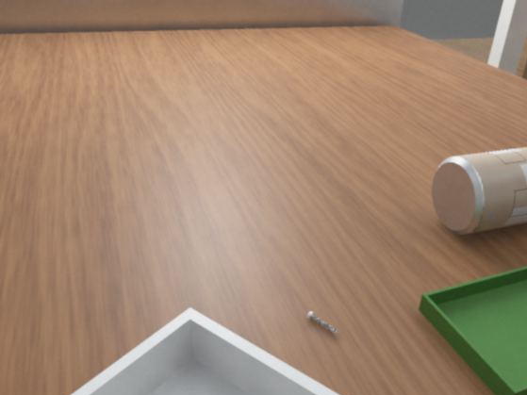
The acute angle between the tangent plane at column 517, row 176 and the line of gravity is 47 degrees.
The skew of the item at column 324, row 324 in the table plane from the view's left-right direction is 47 degrees.
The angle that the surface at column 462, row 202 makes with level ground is 90 degrees.
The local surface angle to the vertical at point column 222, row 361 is 0 degrees.
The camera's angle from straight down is 60 degrees.
